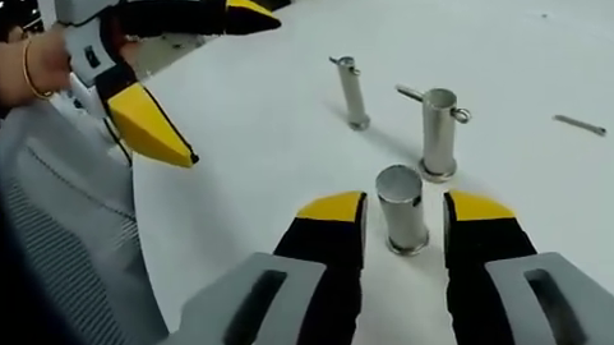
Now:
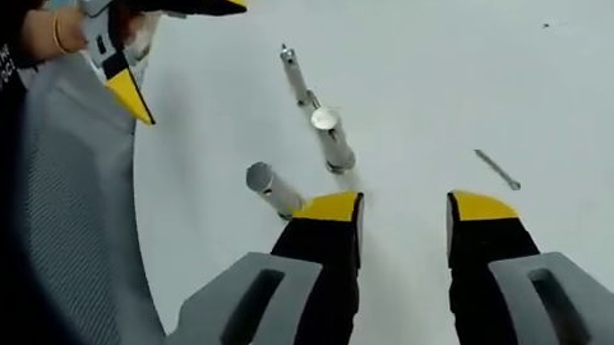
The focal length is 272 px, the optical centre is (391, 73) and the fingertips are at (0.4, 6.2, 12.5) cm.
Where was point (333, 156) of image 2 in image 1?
[436, 161]
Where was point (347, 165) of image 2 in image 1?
[450, 171]
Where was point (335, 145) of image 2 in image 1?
[438, 147]
